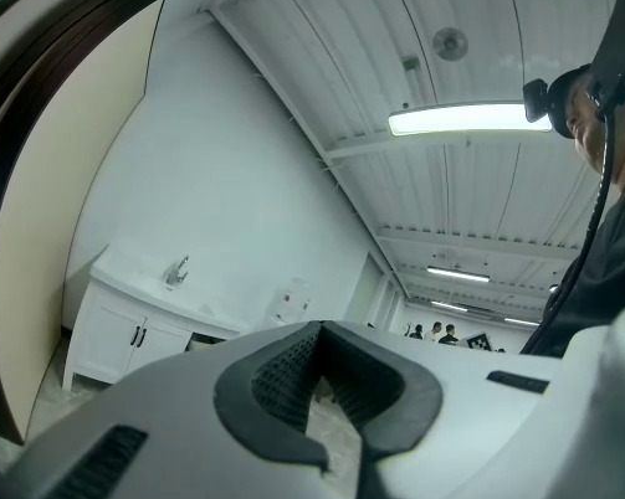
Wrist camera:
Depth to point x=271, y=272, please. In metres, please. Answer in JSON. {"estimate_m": 2.052}
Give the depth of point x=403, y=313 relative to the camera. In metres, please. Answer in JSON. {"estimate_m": 5.392}
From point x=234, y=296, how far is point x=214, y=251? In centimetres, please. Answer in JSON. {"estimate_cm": 48.8}
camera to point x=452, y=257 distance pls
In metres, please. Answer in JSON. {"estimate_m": 3.269}
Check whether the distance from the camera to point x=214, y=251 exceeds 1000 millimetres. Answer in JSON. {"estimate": true}
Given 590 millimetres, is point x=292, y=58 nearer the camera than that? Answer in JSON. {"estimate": false}
